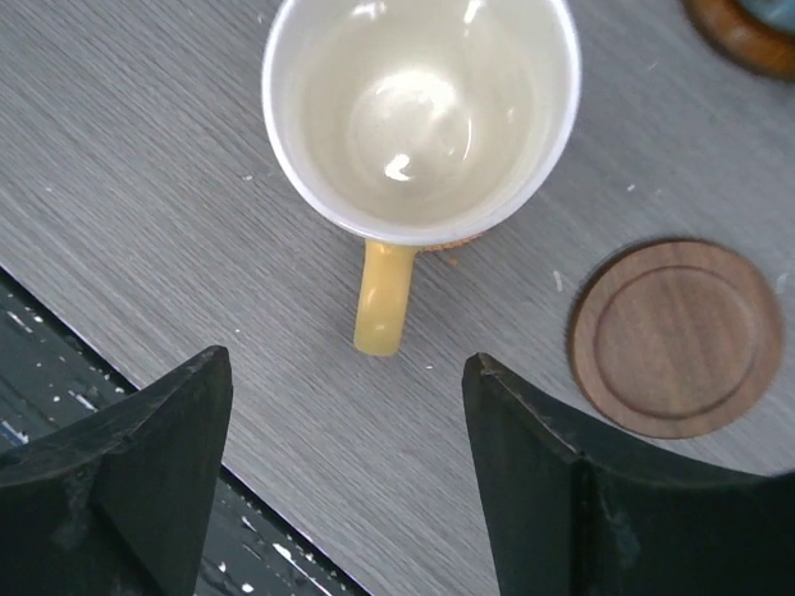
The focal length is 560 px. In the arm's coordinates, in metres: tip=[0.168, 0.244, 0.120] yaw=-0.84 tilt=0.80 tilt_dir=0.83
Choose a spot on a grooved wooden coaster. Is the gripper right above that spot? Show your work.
Grooved wooden coaster: pixel (676, 338)
Going straight down, the gripper lands at: (374, 315)
Error right in the picture ≈ 0.133 m
Error up in the picture ≈ -0.009 m
Picture right, in the arm's axes = (cos(yaw), sin(yaw)) = (cos(-0.84), sin(-0.84)) = (0.667, -0.745)
Picture up, in the arm's axes = (-sin(yaw), cos(yaw)) = (0.745, 0.667)
Move = error right · picture right + error up · picture up = 0.133 · (0.667, -0.745) + (-0.009) · (0.745, 0.667) = (0.082, -0.105) m
New position = tip + move = (0.168, 0.244) + (0.082, -0.105) = (0.250, 0.139) m
Distance to move = √(0.082² + (-0.105)²) = 0.133 m
Lined up (within 0.02 m)? 0.133 ≥ 0.02, so no
